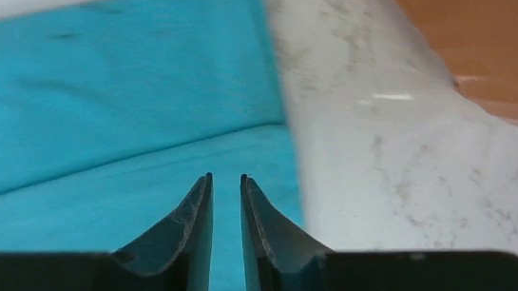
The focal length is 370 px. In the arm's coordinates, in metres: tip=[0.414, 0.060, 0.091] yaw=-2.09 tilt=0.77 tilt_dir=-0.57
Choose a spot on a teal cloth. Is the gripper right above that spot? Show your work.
Teal cloth: pixel (78, 119)
Where the gripper would land: (220, 158)
Gap right in the image ≈ -0.081 m
Gap up in the image ≈ 0.025 m
Image right, in the arm's axes = (cos(yaw), sin(yaw)) = (cos(-2.09), sin(-2.09)) = (-0.496, -0.868)
Image up, in the arm's axes = (-sin(yaw), cos(yaw)) = (0.868, -0.496)
Move = gap right × image right + gap up × image up = -0.081 × (-0.496, -0.868) + 0.025 × (0.868, -0.496) = (0.062, 0.058) m
New position = tip + move = (0.414, 0.060) + (0.062, 0.058) = (0.476, 0.118) m
Length of the move = √(0.062² + 0.058²) = 0.085 m
Lined up (within 0.02 m)? 0.085 ≥ 0.02, so no
